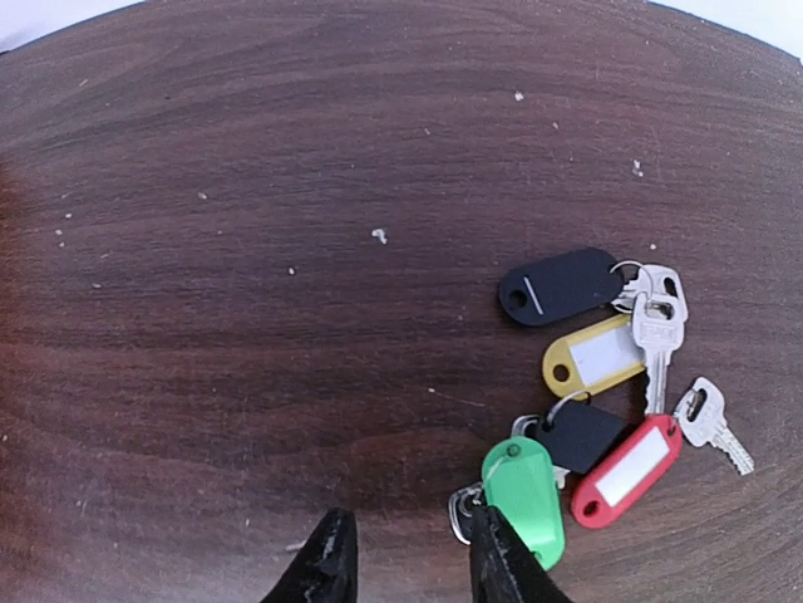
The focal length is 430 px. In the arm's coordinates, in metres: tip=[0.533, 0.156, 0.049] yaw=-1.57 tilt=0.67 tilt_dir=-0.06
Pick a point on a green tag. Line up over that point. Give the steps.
Green tag: pixel (517, 467)
Going straight down, the gripper lands at: (408, 497)
Gap right in the picture ≈ 0.034 m
Gap up in the picture ≈ 0.009 m
Picture right, in the arm's axes = (cos(yaw), sin(yaw)) = (cos(-1.57), sin(-1.57)) = (0.001, -1.000)
Picture up, in the arm's axes = (-sin(yaw), cos(yaw)) = (1.000, 0.001)
Move = gap right × picture right + gap up × picture up = 0.034 × (0.001, -1.000) + 0.009 × (1.000, 0.001) = (0.009, -0.034) m
Target = tip + move = (0.533, 0.156) + (0.009, -0.034) = (0.542, 0.122) m
Length of the move = √(0.009² + (-0.034)²) = 0.035 m
Lined up already (within 0.02 m)? 0.035 ≥ 0.02, so no
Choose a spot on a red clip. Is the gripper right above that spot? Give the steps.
Red clip: pixel (617, 483)
Going straight down, the gripper lands at: (408, 497)
Gap right in the picture ≈ 0.073 m
Gap up in the picture ≈ -0.001 m
Picture right, in the arm's axes = (cos(yaw), sin(yaw)) = (cos(-1.57), sin(-1.57)) = (0.001, -1.000)
Picture up, in the arm's axes = (-sin(yaw), cos(yaw)) = (1.000, 0.001)
Move = gap right × picture right + gap up × picture up = 0.073 × (0.001, -1.000) + (-0.001) × (1.000, 0.001) = (-0.001, -0.073) m
Target = tip + move = (0.533, 0.156) + (-0.001, -0.073) = (0.532, 0.083) m
Length of the move = √((-0.001)² + (-0.073)²) = 0.073 m
Lined up (within 0.02 m)? 0.073 ≥ 0.02, so no
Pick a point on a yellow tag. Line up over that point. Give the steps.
Yellow tag: pixel (597, 357)
Going straight down, the gripper lands at: (408, 497)
Gap right in the picture ≈ 0.067 m
Gap up in the picture ≈ 0.044 m
Picture right, in the arm's axes = (cos(yaw), sin(yaw)) = (cos(-1.57), sin(-1.57)) = (0.001, -1.000)
Picture up, in the arm's axes = (-sin(yaw), cos(yaw)) = (1.000, 0.001)
Move = gap right × picture right + gap up × picture up = 0.067 × (0.001, -1.000) + 0.044 × (1.000, 0.001) = (0.044, -0.067) m
Target = tip + move = (0.533, 0.156) + (0.044, -0.067) = (0.577, 0.089) m
Length of the move = √(0.044² + (-0.067)²) = 0.080 m
Lined up already (within 0.02 m)? 0.080 ≥ 0.02, so no
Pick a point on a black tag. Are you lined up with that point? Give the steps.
Black tag: pixel (550, 289)
Going straight down, the gripper lands at: (408, 497)
Gap right in the picture ≈ 0.050 m
Gap up in the picture ≈ 0.068 m
Picture right, in the arm's axes = (cos(yaw), sin(yaw)) = (cos(-1.57), sin(-1.57)) = (0.001, -1.000)
Picture up, in the arm's axes = (-sin(yaw), cos(yaw)) = (1.000, 0.001)
Move = gap right × picture right + gap up × picture up = 0.050 × (0.001, -1.000) + 0.068 × (1.000, 0.001) = (0.068, -0.050) m
Target = tip + move = (0.533, 0.156) + (0.068, -0.050) = (0.601, 0.106) m
Length of the move = √(0.068² + (-0.050)²) = 0.084 m
Lined up (within 0.02 m)? 0.084 ≥ 0.02, so no
